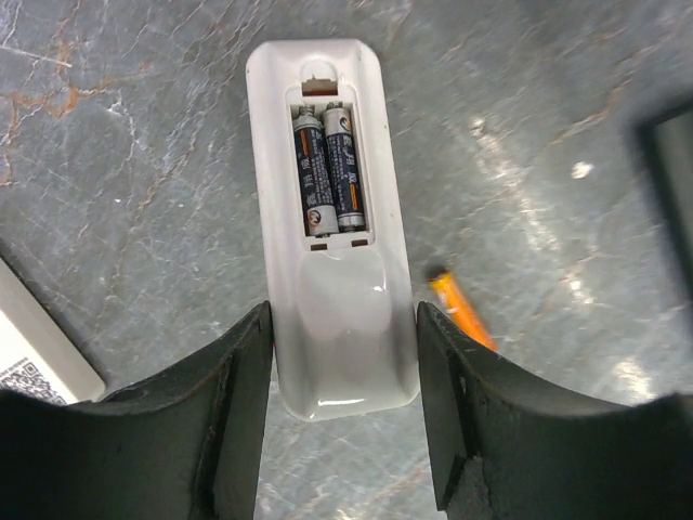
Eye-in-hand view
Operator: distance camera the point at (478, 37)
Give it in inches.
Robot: 6.4 inches
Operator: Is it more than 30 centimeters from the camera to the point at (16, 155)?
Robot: no
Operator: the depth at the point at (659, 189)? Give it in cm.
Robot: 16.8 centimeters
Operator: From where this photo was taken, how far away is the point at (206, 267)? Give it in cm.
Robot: 19.3 centimeters
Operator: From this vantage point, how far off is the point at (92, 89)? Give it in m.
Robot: 0.176 meters
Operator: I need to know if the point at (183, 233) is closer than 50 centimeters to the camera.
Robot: yes
